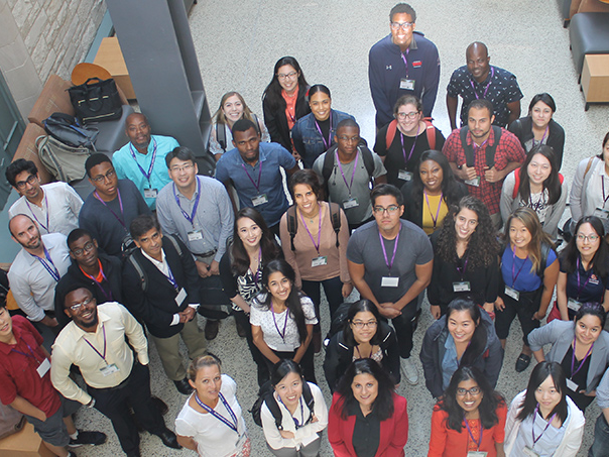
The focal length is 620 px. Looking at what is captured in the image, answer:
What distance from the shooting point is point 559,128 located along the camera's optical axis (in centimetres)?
477

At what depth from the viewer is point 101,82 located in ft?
22.6

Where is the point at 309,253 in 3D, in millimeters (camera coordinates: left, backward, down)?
(-34, -4291, 175)

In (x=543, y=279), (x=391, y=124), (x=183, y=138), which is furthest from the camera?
(x=183, y=138)

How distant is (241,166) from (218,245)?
2.06 ft

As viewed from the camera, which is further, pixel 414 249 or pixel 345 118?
pixel 345 118

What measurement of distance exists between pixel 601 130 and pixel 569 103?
0.60 meters

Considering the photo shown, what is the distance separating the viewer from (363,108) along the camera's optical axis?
291 inches

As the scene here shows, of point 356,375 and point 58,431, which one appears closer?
point 356,375

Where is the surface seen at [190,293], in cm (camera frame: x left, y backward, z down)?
(81, -449, 46)

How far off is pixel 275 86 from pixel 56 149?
7.49 ft

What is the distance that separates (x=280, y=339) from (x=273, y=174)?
142 centimetres

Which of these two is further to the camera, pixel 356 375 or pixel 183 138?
pixel 183 138

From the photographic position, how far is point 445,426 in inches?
131

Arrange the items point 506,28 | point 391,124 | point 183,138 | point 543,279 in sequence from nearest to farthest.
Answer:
1. point 543,279
2. point 391,124
3. point 183,138
4. point 506,28

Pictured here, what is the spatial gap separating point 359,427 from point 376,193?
141cm

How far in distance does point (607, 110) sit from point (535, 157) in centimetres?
332

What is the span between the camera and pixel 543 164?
411 centimetres

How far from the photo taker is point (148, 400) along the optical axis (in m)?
4.30

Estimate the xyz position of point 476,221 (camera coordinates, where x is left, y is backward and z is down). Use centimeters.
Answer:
(-108, -381, -4)

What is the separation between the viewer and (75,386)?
12.9 ft

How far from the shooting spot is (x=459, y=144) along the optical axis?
4.67 metres

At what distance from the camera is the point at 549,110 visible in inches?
183
